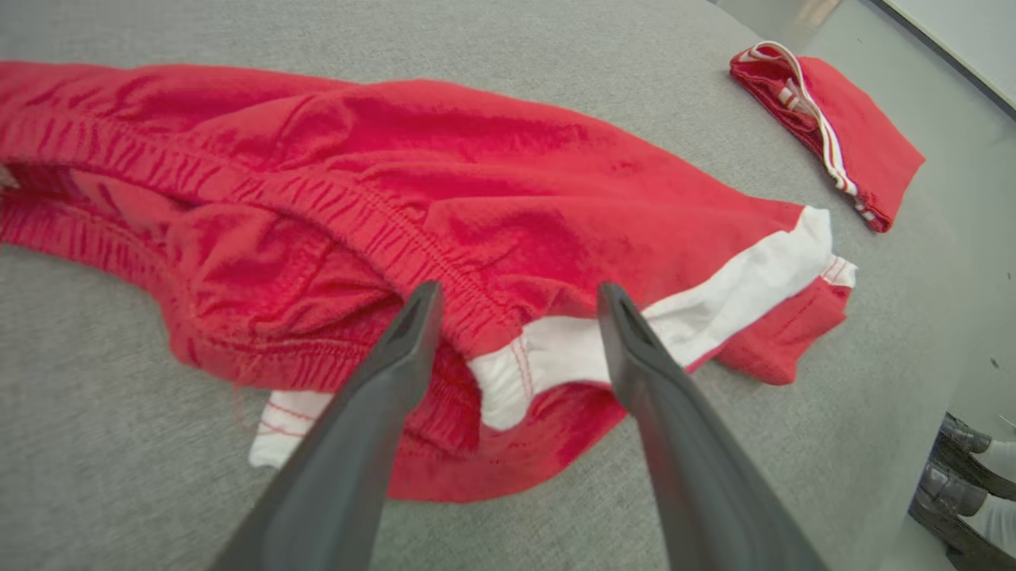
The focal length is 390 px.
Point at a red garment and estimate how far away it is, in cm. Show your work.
Position in the image: (813, 100)
Opposite edges: (761, 43), (902, 197)
Span in pixels = sqrt((902 - 761)^2 + (197 - 43)^2) = 209 px
Real span ≈ 17.2 cm
Depth = focal length * real span / span in pixels = 390 * 17.2 / 209 = 32.1 cm
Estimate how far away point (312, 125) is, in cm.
12.5
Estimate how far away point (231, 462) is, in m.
0.11
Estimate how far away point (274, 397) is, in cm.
11.6
